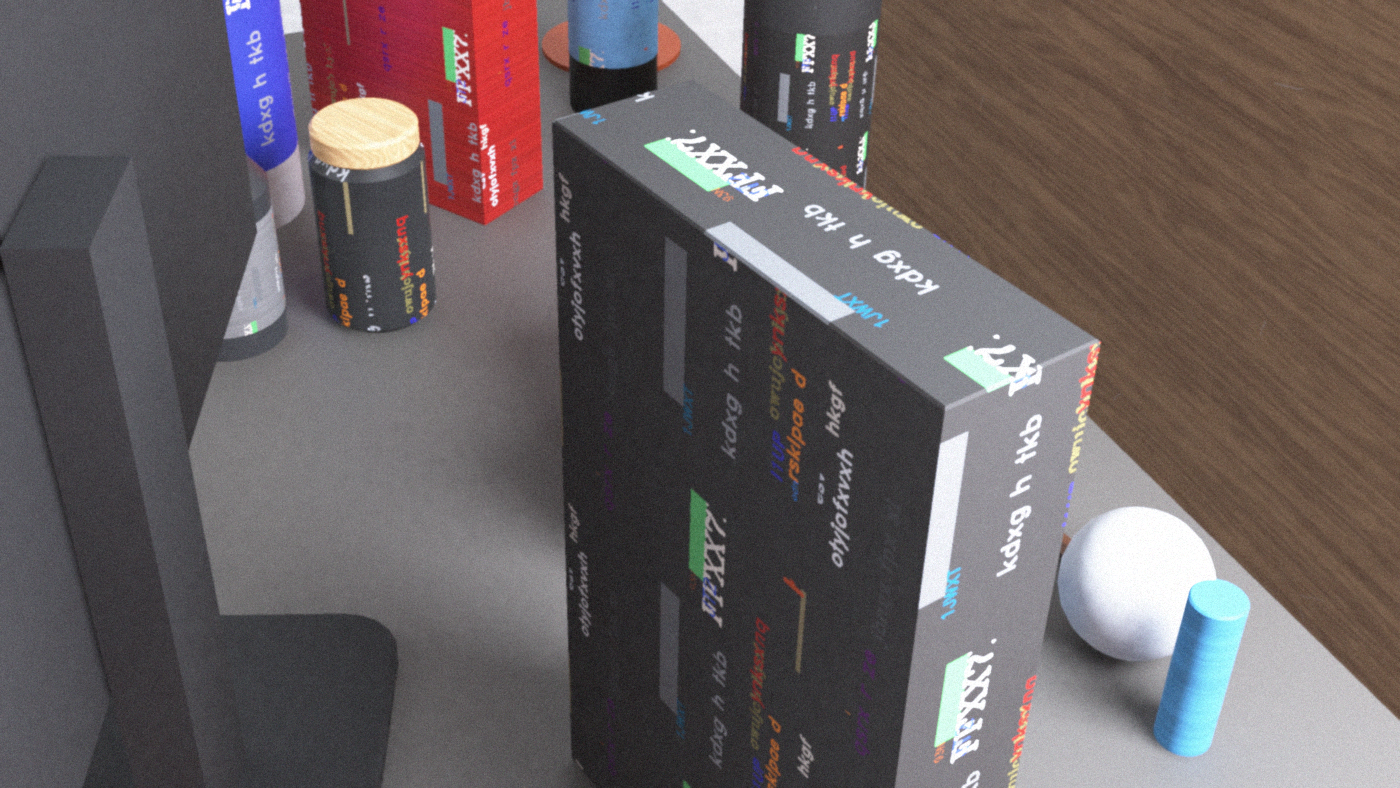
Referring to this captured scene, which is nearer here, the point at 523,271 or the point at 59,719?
the point at 59,719

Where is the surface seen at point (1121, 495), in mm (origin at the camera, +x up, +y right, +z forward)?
(-50, 209, 855)

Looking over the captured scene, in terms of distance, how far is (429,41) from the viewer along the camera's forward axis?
3.280ft

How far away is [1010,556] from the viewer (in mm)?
473

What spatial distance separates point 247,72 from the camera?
0.978 meters

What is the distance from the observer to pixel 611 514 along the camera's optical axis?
0.598m

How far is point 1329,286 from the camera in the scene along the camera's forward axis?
40.59 inches

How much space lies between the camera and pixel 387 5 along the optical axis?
1.005m

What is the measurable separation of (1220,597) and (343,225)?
0.485 metres

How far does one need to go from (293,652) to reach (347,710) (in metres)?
0.044

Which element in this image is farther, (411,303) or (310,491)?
(411,303)

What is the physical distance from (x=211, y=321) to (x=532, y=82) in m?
0.344

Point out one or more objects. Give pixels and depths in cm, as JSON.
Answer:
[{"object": "jar", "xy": [372, 214], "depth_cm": 90.4}, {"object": "ball", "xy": [1131, 581], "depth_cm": 72.2}]

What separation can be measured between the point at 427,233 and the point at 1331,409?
0.554 m

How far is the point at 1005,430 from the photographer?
0.440m

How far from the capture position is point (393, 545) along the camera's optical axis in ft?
2.667

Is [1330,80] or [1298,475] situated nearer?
[1330,80]

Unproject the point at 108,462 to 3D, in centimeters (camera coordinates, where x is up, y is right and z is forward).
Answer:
(-2.1, -18.3, 53.6)
